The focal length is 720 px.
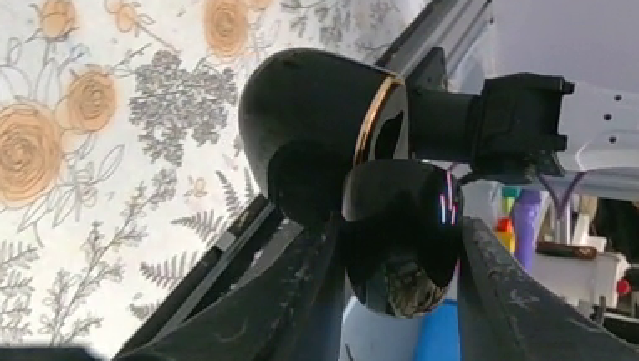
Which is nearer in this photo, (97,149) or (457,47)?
(97,149)

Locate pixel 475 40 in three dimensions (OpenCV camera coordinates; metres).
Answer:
(0.186, -0.165, 0.825)

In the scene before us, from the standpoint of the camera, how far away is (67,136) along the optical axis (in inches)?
12.47

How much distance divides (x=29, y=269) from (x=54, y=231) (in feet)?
0.060

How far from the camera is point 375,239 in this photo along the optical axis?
5.00 inches

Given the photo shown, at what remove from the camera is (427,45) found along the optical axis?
684 millimetres

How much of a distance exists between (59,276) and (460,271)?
24.1cm

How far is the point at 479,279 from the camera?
105 mm

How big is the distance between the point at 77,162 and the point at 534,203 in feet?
2.797

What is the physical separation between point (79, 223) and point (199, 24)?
122 mm

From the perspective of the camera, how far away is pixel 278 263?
0.116 meters

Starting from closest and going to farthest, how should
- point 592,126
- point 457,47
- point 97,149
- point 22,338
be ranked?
point 22,338
point 97,149
point 592,126
point 457,47

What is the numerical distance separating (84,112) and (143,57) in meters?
0.044

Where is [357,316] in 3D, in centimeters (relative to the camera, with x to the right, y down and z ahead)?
(3.3, 11.2, 60.1)

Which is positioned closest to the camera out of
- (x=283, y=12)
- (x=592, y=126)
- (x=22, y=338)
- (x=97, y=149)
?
(x=22, y=338)

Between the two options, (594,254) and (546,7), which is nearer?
(546,7)

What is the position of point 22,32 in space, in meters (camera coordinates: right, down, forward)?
(-0.114, -0.058, 0.291)

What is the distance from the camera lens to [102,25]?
0.326 metres

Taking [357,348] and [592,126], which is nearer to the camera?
[592,126]

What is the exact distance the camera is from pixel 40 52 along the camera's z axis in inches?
11.81

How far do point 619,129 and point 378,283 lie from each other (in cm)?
45.8

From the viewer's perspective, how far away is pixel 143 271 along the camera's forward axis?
0.369 metres

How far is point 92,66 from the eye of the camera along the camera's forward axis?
0.324 m
